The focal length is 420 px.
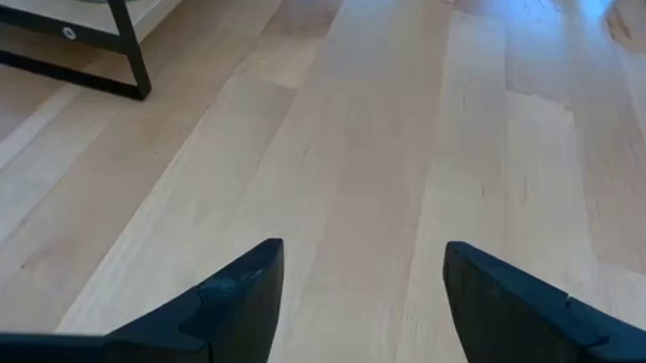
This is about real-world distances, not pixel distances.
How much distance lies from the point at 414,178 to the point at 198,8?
0.224 m

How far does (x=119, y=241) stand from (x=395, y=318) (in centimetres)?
13.5

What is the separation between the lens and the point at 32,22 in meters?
0.234

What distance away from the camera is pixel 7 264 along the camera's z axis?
0.184 metres

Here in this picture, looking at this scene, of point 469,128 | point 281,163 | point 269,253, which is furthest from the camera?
point 469,128

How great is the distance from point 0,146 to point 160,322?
0.747 ft

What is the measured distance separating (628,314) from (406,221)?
0.376 feet

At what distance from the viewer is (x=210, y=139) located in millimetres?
245

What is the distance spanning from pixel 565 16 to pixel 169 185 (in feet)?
1.234

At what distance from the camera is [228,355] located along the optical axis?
2.56 inches

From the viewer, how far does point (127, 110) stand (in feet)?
0.831

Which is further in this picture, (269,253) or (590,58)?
(590,58)

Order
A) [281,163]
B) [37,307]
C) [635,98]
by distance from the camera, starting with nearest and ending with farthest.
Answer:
1. [37,307]
2. [281,163]
3. [635,98]

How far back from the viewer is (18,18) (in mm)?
234

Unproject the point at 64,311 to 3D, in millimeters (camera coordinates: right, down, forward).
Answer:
(-111, 56, 175)

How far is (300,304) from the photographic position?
0.187 meters

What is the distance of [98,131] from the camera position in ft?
0.789

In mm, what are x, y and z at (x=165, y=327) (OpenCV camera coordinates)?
(-23, 22, 61)

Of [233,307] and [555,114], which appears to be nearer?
[233,307]

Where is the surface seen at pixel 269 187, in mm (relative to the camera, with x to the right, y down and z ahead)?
(-29, 4, 227)

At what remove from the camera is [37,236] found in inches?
7.68

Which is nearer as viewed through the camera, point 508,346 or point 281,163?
point 508,346

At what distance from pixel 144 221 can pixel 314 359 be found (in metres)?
0.107
